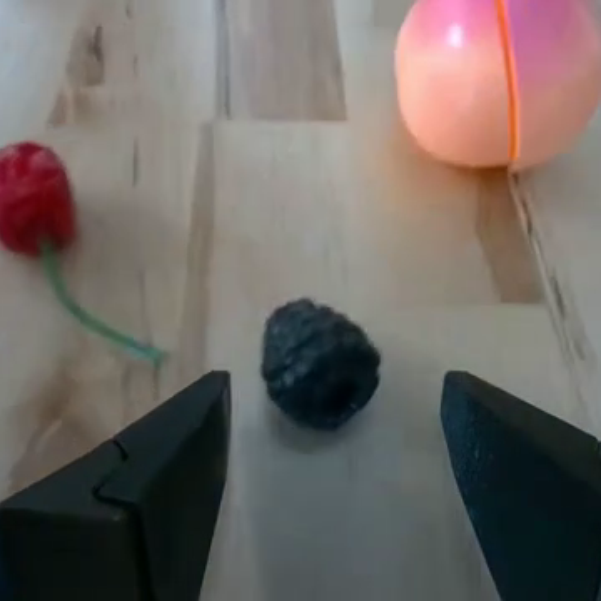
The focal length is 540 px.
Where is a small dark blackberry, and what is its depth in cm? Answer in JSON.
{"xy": [323, 363], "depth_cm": 10.2}
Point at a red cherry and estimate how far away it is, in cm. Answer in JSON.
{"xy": [24, 194], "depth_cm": 11.9}
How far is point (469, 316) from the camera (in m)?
0.13
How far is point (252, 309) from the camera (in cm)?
12.4
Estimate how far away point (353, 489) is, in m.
0.10
